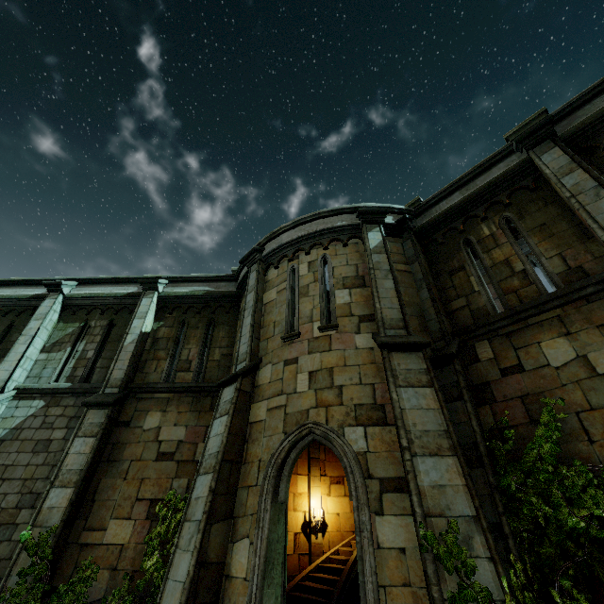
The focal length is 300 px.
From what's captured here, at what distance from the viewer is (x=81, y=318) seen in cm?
1109

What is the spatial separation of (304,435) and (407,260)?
17.9 feet

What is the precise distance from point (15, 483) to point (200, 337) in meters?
5.80

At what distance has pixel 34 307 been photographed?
11.4 meters

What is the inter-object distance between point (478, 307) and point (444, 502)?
14.2 ft

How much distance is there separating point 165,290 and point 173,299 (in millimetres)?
701

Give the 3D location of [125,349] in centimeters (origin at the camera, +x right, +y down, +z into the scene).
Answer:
(-572, 155, 981)

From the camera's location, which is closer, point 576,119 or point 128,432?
point 576,119

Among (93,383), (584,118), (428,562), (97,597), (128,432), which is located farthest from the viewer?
(93,383)

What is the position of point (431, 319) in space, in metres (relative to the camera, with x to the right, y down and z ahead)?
(3.10, 0.42, 7.22)

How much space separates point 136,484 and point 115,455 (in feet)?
3.53

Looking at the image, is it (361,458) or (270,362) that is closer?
(361,458)

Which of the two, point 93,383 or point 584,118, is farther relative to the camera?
point 93,383

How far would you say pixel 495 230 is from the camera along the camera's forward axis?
24.4 feet

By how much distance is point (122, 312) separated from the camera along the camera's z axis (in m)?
11.2

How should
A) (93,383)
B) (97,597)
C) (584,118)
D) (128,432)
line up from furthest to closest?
(93,383) → (128,432) → (584,118) → (97,597)

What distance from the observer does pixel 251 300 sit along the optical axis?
30.2ft

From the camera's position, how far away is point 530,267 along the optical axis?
21.3 feet

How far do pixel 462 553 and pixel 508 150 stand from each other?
891 centimetres

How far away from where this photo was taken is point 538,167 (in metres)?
7.12

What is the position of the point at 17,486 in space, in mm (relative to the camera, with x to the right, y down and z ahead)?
(-7199, 4668, 7641)

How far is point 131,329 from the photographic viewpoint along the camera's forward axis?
10.3 meters

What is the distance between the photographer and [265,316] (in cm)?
881
